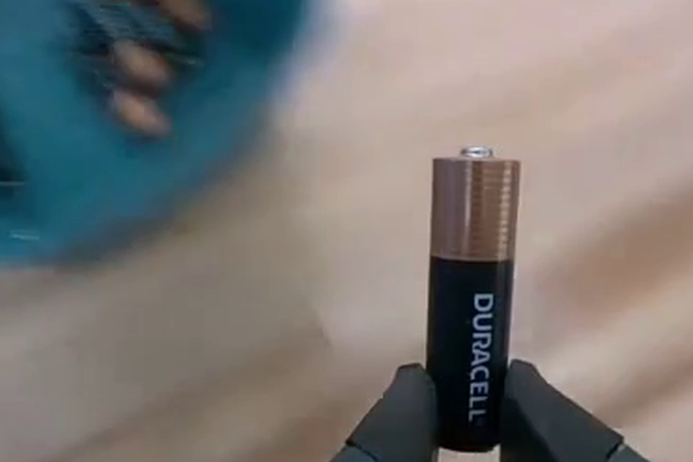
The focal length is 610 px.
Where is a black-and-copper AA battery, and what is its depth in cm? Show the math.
Pixel: (477, 180)
Opposite edges: (466, 449), (476, 148)
Size in pixels = sqrt((476 - 466)^2 + (449 - 148)^2) = 301 px
Physical size: about 4.9 cm
Depth = focal length * physical size / size in pixels = 610 * 4.9 / 301 = 9.9 cm
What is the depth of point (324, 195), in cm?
25.5
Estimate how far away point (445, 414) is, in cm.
9.9
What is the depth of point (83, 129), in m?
0.235
